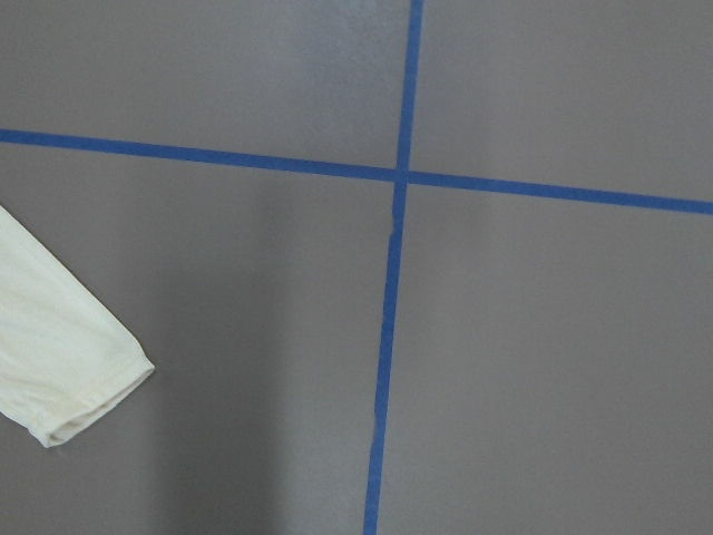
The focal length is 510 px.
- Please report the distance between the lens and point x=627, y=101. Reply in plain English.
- Relative to the camera, point x=627, y=101 sits at a depth of 40.7 centimetres.
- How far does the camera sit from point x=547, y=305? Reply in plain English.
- The image puts point x=547, y=305 at a depth of 39.5 centimetres.
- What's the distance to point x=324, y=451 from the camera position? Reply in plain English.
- Point x=324, y=451 sits 38.2 centimetres from the camera.
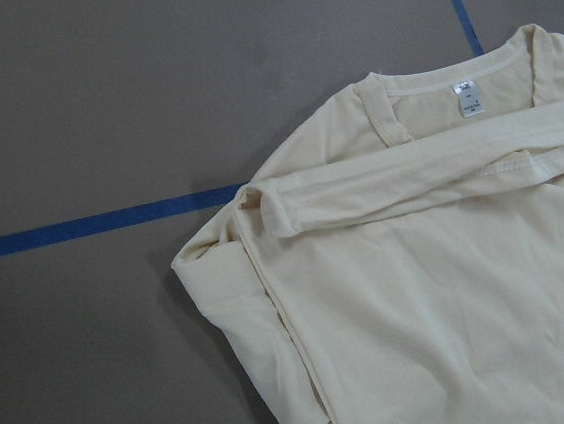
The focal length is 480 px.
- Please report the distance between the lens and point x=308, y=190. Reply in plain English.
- Relative to the camera, point x=308, y=190 sits at a depth of 28.0 centimetres.
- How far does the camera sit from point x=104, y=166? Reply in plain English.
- The image puts point x=104, y=166 at a depth of 26.8 centimetres.
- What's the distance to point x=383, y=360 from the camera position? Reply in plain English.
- Point x=383, y=360 sits 26.7 centimetres from the camera.
